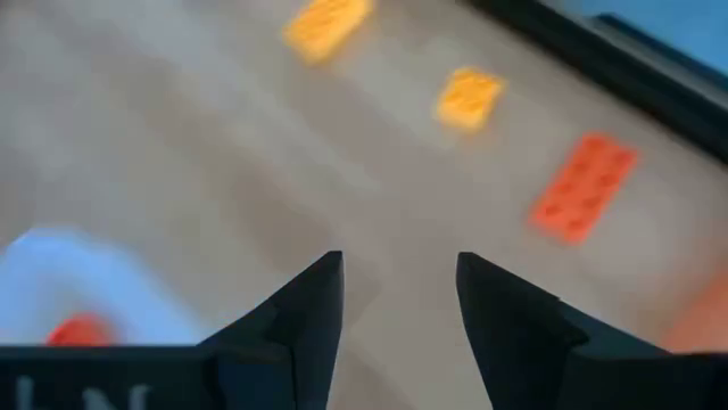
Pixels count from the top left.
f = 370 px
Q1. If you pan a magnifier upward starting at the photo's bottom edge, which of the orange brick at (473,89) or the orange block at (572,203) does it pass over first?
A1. the orange block

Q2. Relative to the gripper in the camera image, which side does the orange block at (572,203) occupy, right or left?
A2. right

